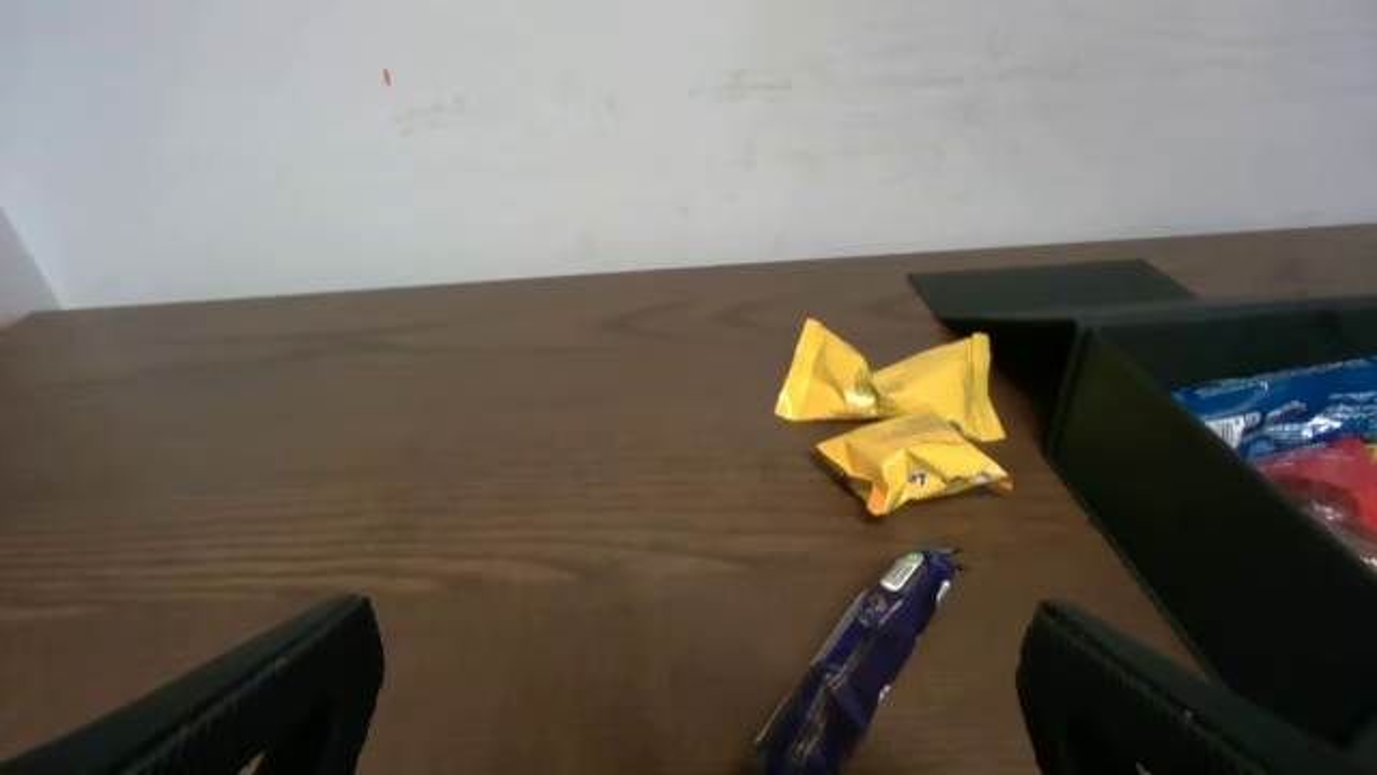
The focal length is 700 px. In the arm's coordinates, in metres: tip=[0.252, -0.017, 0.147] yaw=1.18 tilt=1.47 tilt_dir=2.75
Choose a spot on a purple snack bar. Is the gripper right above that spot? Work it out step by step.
Purple snack bar: pixel (863, 659)
Spot straight below the gripper: below the image
Error right in the image: about 0.057 m
Error up in the image: about 0.096 m
Image right, in the arm's axes = (cos(yaw), sin(yaw)) = (cos(1.18), sin(1.18)) = (0.381, 0.925)
Image up, in the arm's axes = (-sin(yaw), cos(yaw)) = (-0.925, 0.381)
Move = error right * image right + error up * image up = 0.057 * (0.381, 0.925) + 0.096 * (-0.925, 0.381) = (-0.067, 0.089) m
Target = tip + move = (0.252, -0.017) + (-0.067, 0.089) = (0.185, 0.072) m
Length of the move = sqrt((-0.067)^2 + 0.089^2) = 0.111 m
Lined up (within 0.02 m)? 0.111 >= 0.02, so no
